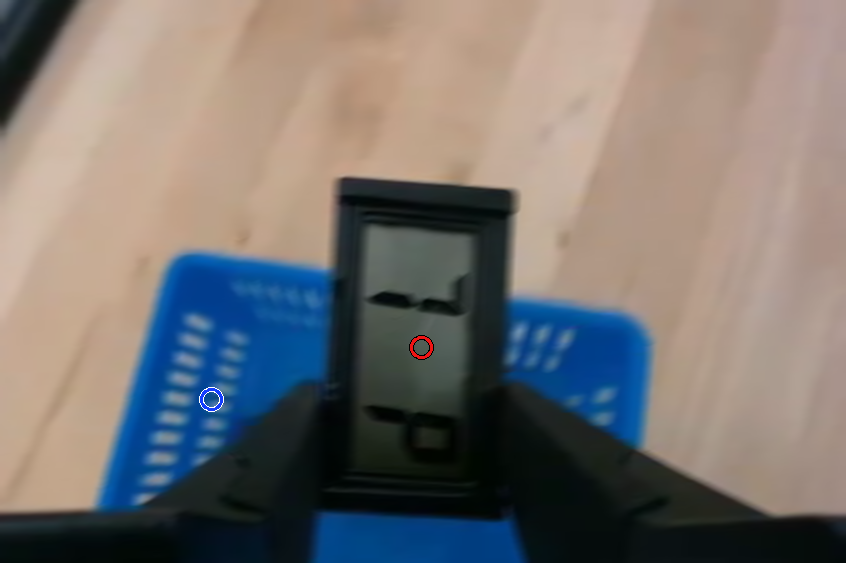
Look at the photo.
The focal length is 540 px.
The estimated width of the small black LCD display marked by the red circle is 34 mm.
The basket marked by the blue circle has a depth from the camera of 212 mm.
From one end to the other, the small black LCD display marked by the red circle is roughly 61 mm.
